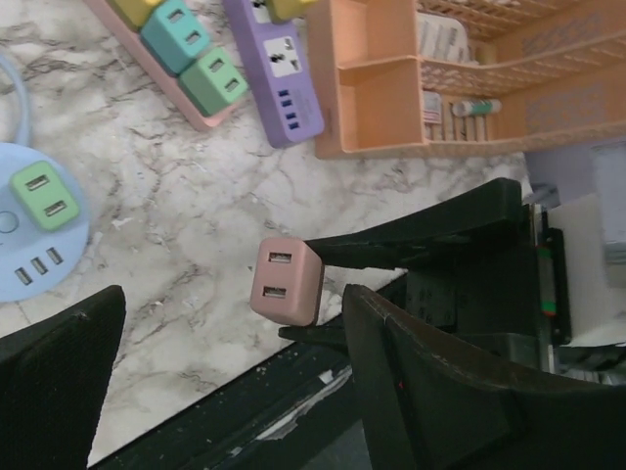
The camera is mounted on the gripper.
Operator: Quick check: if the gripper pushes 6 cm straight ahead, do the fingertips go beyond the green USB plug near (38,188)? Answer yes or no.
Robot: No.
Operator: Which horizontal side of the robot's hand does the green USB plug near (38,188) occupy in the photo?
Robot: Left.
